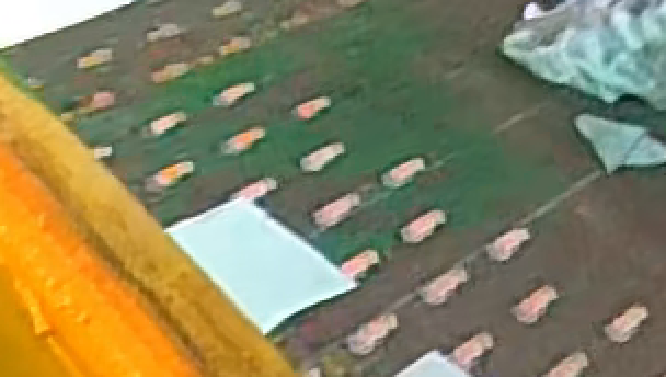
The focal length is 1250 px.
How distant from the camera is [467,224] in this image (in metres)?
0.934

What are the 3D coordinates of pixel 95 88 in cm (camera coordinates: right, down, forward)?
(-19.0, -8.0, 99.0)

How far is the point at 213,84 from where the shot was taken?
3.357 feet

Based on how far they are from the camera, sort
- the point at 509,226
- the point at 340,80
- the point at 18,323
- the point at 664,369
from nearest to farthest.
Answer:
the point at 18,323 → the point at 664,369 → the point at 509,226 → the point at 340,80

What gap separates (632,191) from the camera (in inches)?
39.34

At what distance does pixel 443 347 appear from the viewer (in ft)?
2.691

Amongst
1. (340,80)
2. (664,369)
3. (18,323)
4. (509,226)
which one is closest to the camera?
(18,323)

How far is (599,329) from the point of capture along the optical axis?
2.856ft

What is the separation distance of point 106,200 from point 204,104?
0.411m

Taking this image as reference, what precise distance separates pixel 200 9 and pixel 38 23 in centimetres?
14.6

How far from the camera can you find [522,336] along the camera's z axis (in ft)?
2.790

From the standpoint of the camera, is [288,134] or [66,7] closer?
[288,134]

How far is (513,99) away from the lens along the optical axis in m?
1.074

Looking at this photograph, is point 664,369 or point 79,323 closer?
point 79,323

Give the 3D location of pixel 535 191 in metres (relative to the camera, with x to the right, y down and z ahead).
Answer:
(0.155, 0.002, 0.979)

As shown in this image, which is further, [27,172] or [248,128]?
[248,128]

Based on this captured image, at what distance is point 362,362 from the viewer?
31.58 inches

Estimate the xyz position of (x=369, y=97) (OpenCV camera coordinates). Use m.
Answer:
(0.030, -0.076, 1.049)

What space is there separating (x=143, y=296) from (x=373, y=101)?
0.518m

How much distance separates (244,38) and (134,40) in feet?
0.316

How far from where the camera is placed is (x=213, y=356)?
1.775 ft

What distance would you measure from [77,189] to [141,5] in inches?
21.42

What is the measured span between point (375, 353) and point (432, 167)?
0.210 m
